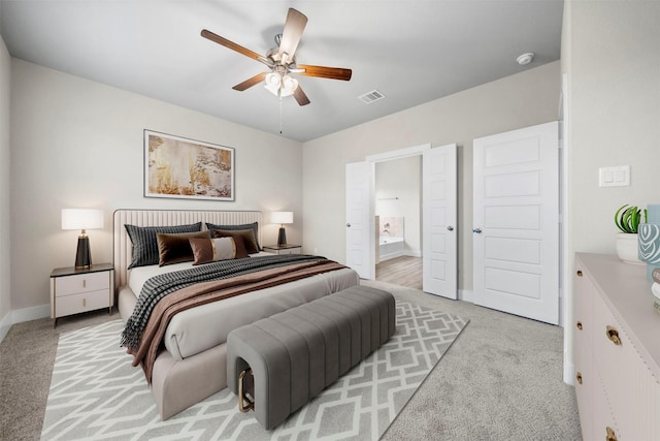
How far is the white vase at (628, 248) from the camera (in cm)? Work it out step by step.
Edge pixels: (628, 233), (628, 263)
Physical span: about 14.6 cm
Span in pixels = 263 - 233 = 30 px
Focal length: about 250 px
Depth = focal length * physical span / span in pixels = 250 * 14.6 / 30 = 121.7 cm
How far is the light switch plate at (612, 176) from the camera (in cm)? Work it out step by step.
Edge pixels: (598, 177), (630, 175)
Physical span: about 18.3 cm
Span in pixels = sqrt((630 - 598)^2 + (177 - 175)^2) = 32 px
Depth = focal length * physical span / span in pixels = 250 * 18.3 / 32 = 143.0 cm
